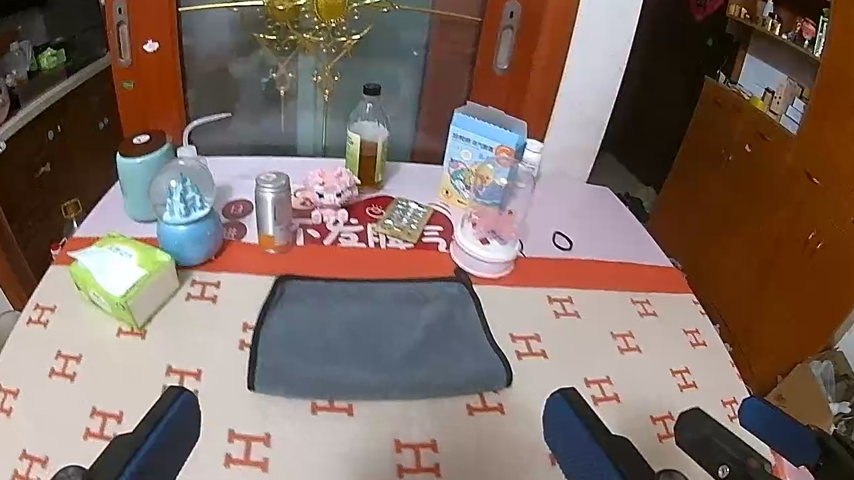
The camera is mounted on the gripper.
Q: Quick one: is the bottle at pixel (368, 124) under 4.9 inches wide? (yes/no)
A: Yes
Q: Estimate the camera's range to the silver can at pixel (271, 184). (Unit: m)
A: About 0.543 metres
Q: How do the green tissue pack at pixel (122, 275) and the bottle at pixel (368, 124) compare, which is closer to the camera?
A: The green tissue pack
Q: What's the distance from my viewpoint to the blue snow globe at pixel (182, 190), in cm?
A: About 51.5 centimetres
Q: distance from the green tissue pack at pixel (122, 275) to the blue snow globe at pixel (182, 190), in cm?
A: About 14.2 centimetres
